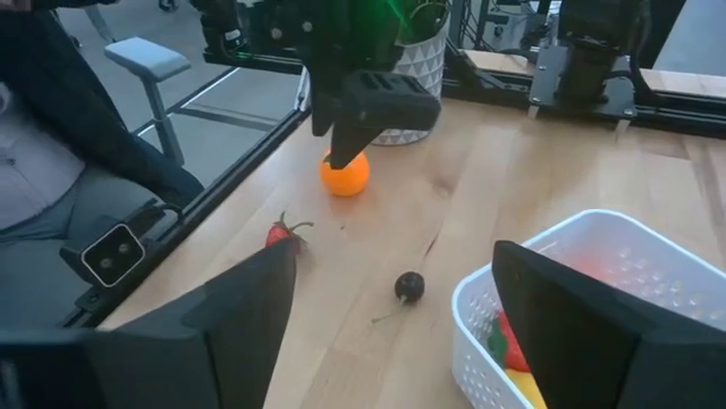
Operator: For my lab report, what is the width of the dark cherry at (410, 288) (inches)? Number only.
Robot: 0.9
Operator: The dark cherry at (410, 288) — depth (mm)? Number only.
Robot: 294
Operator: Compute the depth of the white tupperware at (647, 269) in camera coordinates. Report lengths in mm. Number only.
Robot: 242
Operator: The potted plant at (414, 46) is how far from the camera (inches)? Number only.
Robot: 15.3
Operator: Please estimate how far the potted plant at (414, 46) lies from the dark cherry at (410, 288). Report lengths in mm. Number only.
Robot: 253
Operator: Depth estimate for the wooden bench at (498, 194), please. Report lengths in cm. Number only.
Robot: 39.5
